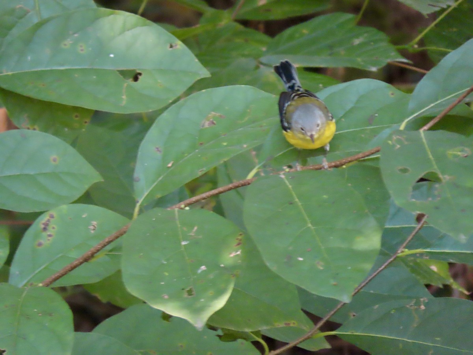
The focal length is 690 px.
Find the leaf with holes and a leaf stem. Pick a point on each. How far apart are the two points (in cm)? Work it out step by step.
Leaf with holes: at (201, 137), depth: about 52.0 cm
Leaf stem: at (408, 66), depth: about 77.3 cm
Difference across the image: about 23.9 cm
Depth difference = 77.3 - 52.0 = 25.3 cm
Straight-line distance = sqrt(difference across the image^2 + depth difference^2) = sqrt(23.9^2 + 25.3^2) = 34.8 cm
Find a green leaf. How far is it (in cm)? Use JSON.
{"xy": [350, 120], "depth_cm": 54.2}
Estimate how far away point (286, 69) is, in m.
0.78
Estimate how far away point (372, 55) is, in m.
0.76
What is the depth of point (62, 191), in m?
0.54
